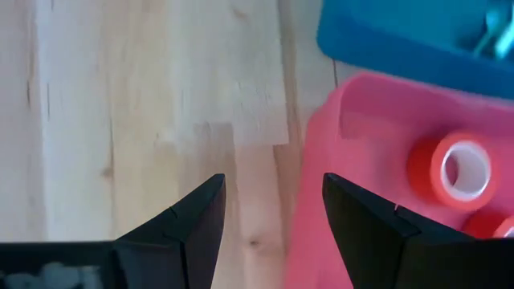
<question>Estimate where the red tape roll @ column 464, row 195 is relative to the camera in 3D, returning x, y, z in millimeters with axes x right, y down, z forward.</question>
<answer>(161, 40, 198)</answer>
